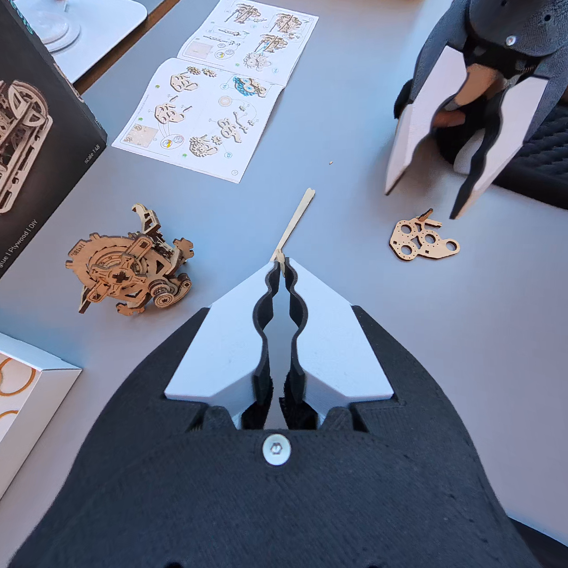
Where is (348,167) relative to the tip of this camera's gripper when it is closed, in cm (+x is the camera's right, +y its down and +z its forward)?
(6.8, -10.8, 9.8)

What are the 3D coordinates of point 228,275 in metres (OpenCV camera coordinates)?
(-0.048, -0.007, 0.206)

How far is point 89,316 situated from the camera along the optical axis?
189 millimetres

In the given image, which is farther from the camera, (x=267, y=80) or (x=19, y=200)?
(x=267, y=80)

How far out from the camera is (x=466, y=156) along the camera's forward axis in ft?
0.719

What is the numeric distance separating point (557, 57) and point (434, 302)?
0.617 feet

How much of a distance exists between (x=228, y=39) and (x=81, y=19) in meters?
0.191

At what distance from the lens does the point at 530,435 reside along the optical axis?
0.571ft

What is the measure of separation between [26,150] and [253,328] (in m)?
0.243

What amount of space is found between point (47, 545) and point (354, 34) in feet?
1.648

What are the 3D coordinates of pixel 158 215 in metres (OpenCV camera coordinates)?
(-0.117, -0.064, 0.222)

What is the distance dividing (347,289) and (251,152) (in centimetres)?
17.4

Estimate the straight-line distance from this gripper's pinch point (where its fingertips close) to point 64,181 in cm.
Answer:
22.5

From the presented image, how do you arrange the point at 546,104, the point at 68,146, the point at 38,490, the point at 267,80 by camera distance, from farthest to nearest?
the point at 267,80, the point at 68,146, the point at 546,104, the point at 38,490

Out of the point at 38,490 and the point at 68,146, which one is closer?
the point at 38,490

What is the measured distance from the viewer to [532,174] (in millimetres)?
234

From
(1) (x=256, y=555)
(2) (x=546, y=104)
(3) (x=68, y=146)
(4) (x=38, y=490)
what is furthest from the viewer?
(3) (x=68, y=146)

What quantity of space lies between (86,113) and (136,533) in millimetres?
307

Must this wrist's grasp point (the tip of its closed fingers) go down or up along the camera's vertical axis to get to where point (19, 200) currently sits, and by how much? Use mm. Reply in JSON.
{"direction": "up", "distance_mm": 53}

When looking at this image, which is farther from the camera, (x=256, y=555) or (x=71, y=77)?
(x=71, y=77)

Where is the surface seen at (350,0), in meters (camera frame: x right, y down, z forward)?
(0.099, -0.421, 0.354)

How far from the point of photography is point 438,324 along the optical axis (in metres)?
0.199

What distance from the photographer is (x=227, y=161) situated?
245 mm

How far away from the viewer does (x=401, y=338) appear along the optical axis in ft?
0.636

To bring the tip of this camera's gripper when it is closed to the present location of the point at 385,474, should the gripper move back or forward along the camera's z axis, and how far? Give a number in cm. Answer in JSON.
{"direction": "back", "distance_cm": 10.6}

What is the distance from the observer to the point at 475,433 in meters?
0.173

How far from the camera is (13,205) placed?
0.616 feet
